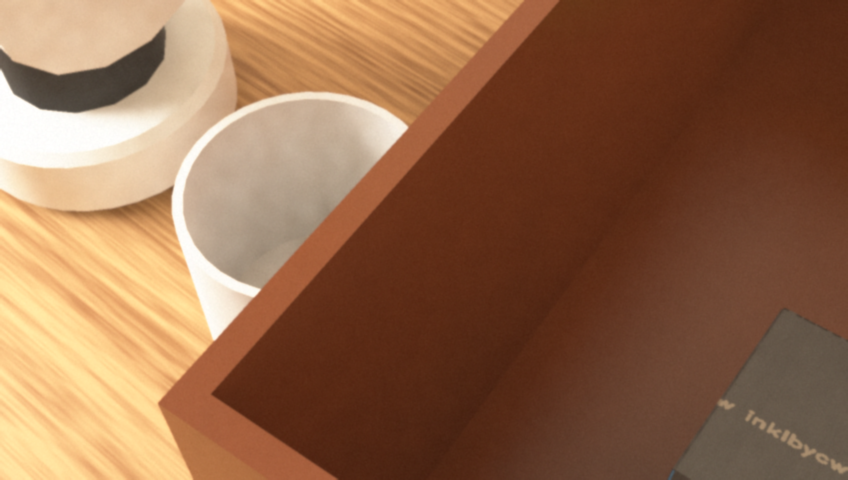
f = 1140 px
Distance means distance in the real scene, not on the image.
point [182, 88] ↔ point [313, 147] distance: 7 cm
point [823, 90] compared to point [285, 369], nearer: Point [285, 369]
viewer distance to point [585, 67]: 31 cm
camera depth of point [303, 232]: 43 cm
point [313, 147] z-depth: 39 cm
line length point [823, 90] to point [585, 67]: 20 cm
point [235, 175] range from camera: 39 cm
